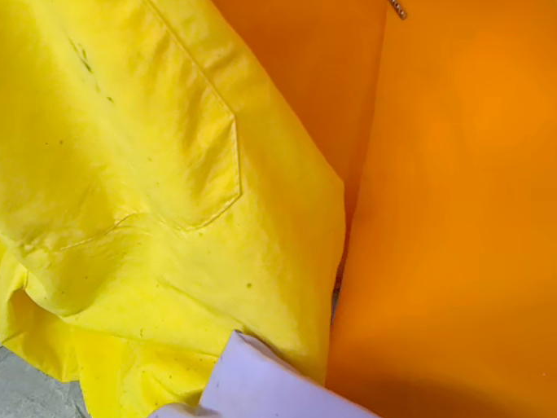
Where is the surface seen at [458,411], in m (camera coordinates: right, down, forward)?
(0.079, 0.087, 0.260)

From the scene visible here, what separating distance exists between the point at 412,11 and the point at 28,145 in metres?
0.199

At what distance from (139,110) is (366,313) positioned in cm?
17.8

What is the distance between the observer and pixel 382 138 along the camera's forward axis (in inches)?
12.88

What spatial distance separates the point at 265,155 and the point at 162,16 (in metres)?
0.061

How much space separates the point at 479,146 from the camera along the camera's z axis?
0.285m

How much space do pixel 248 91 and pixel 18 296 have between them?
0.274m

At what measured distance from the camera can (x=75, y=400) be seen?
17.61 inches

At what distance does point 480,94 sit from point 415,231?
6.7 cm

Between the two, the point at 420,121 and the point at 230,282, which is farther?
the point at 420,121

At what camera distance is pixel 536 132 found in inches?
10.31

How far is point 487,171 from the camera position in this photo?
0.930ft

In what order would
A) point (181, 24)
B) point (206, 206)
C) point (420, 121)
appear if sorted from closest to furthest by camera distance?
1. point (181, 24)
2. point (206, 206)
3. point (420, 121)

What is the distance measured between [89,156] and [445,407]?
0.630ft

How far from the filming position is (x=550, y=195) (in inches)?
10.31

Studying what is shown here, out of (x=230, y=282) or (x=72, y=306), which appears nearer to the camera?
(x=230, y=282)

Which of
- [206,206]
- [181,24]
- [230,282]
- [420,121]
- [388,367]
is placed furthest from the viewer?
[420,121]

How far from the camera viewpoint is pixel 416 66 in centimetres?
30.7

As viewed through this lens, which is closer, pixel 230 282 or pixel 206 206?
pixel 206 206

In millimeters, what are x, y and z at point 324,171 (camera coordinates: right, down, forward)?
(16, -13, 240)

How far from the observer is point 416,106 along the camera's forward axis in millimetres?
309

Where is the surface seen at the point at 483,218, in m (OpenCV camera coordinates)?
(0.092, 0.007, 0.285)

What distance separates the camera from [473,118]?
0.939ft
